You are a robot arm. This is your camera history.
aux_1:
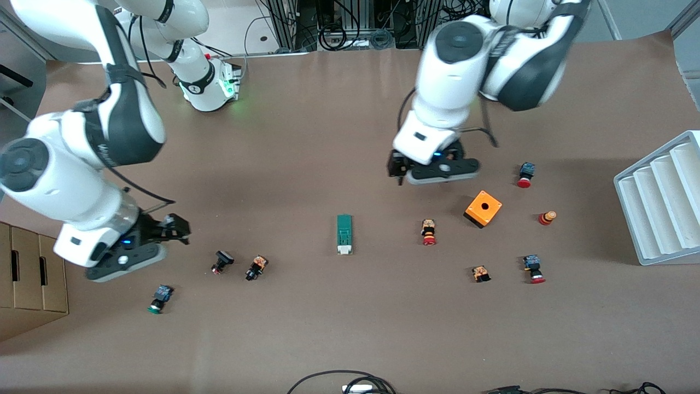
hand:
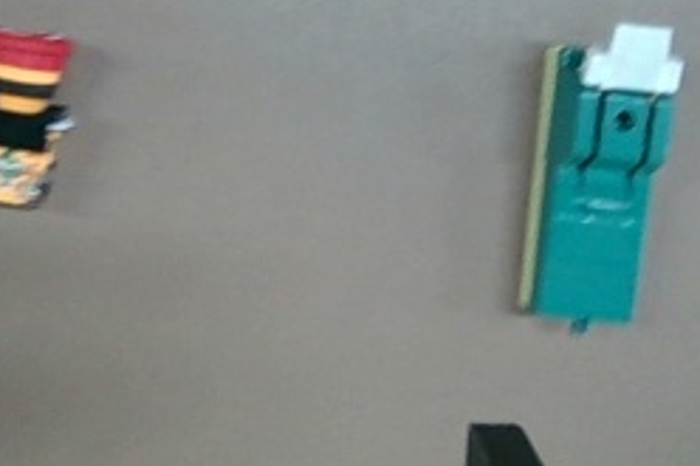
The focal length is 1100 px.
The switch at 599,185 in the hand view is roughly 5 centimeters across.
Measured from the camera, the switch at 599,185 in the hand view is 47 centimeters away.
